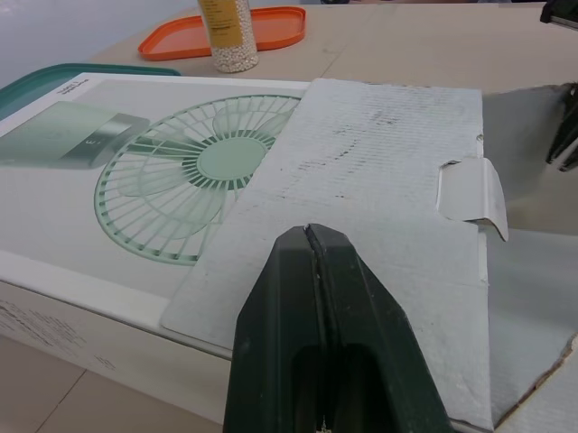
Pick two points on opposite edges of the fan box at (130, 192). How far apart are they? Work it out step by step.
Physical size ≈ 16.7 cm
Edges: (86, 367), (160, 76)
Apparent size = √((160 − 86)² + (367 − 76)²) = 300 px
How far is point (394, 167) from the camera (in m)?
0.132
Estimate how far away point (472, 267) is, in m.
0.097
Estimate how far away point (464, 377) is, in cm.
7.7
